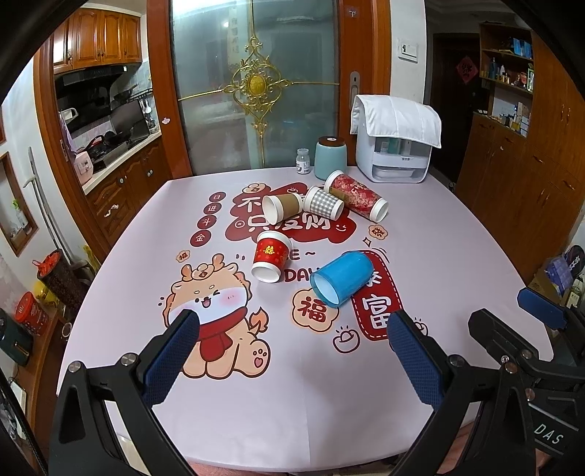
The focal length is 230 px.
1. Where along the depth axis is the blue plastic cup located at 342,277, counting from the camera?
It's 35.9cm away.
2. What depth does the camera see the white cloth located at 399,119 at?
The camera is 55.8cm from the white cloth located at 399,119.
3. What's the distance to the gold character located at 269,250 from the camera position?
About 41.0cm.
4. does the brown sleeved paper cup located at 282,208 exceed 22cm in distance from the camera
Yes
